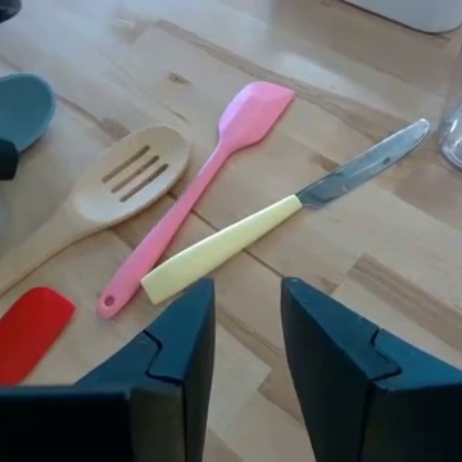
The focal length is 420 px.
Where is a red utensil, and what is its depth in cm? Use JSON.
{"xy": [26, 333], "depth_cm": 25.1}
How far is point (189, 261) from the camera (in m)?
0.248
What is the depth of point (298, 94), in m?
0.311
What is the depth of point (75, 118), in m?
0.335
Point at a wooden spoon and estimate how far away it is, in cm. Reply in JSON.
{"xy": [131, 177], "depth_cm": 29.2}
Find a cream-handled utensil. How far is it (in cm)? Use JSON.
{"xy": [190, 265], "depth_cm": 24.6}
